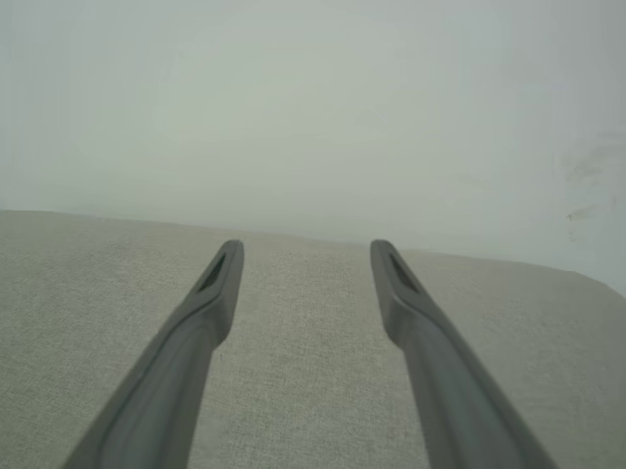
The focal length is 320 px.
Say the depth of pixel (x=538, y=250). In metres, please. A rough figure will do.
~0.63 metres
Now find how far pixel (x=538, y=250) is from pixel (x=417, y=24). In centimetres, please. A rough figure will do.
~48 centimetres
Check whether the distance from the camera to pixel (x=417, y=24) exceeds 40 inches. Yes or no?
No
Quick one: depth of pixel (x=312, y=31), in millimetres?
~515 millimetres
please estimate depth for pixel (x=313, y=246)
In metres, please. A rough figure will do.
~0.48 metres
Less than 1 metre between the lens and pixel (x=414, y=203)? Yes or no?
Yes
